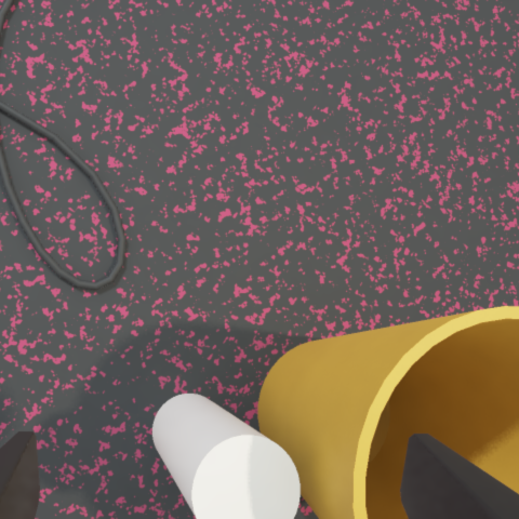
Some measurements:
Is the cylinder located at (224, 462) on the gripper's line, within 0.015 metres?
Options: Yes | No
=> No
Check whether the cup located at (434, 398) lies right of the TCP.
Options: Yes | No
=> Yes
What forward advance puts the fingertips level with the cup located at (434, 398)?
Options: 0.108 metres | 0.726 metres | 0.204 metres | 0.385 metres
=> 0.108 metres
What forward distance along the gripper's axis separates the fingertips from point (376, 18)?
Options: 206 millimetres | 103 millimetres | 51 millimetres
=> 206 millimetres
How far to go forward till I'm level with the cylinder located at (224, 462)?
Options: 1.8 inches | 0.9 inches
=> 1.8 inches
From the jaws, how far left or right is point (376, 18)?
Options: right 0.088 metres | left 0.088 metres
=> right 0.088 metres
